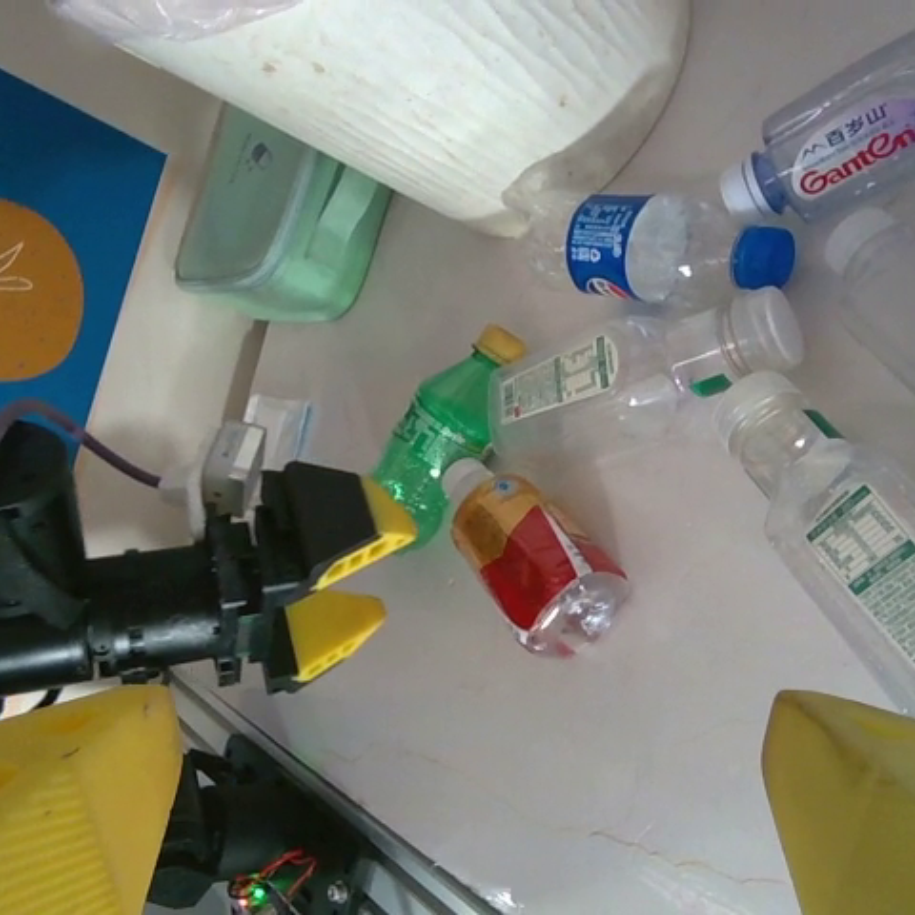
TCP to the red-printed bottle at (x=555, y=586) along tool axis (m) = 0.230
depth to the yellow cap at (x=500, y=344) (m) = 0.461
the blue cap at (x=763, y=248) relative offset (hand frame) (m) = right by 0.140, up by 0.001, forward by 0.295
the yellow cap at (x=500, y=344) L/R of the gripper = right
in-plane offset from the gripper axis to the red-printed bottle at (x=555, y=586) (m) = right by 0.042, down by 0.148
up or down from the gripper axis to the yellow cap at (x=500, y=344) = down
